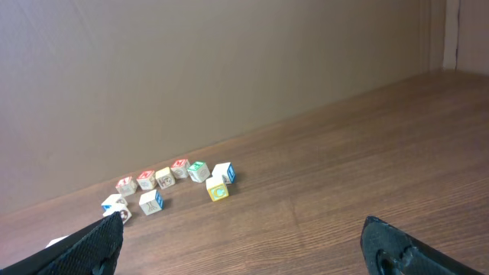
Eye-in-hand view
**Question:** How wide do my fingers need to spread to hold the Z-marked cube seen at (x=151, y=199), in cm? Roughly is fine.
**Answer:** approx. 4 cm

